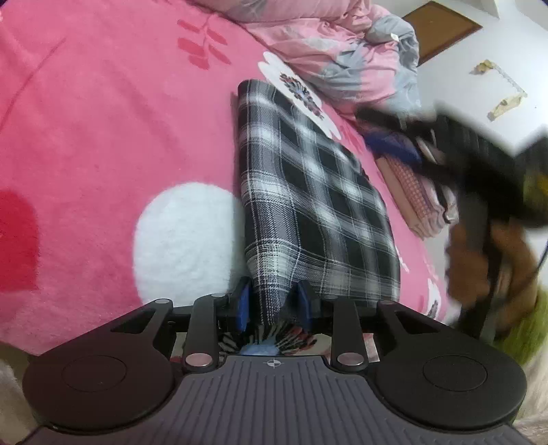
Check which of the pink bed at (103, 137) and point (254, 94) is farther from the camera. Answer in a sentence.
Out of the pink bed at (103, 137) and point (254, 94), the one further from the camera is point (254, 94).

For my depth test, please say which of point (157, 121) and point (320, 190) is the farther object. Answer in a sentence.
Of the pair point (157, 121) and point (320, 190), the one farther out is point (320, 190).

Can you estimate how far the pink bed at (103, 137) is from point (320, 190)? Measure in cm. Answer in a sentence.
Measured in 3D, the distance from point (320, 190) to the pink bed at (103, 137) is 18.4 cm.

Estimate depth: point (492, 250). Measure in cm. Tell me briefly.
The photo places point (492, 250) at a depth of 13.7 cm.

For this image, determine the depth of point (177, 124). Measure in cm. Answer in a sentence.
The estimated depth of point (177, 124) from the camera is 16.8 cm.

What's the range from the camera to point (180, 221)? Measure in cm. Answer in a sentence.
From the viewpoint of this photo, point (180, 221) is 13.8 cm away.

Checking: how far is point (358, 239) from my camera right now? Measure in cm. Tell me briefly.
Point (358, 239) sits 24.0 cm from the camera.

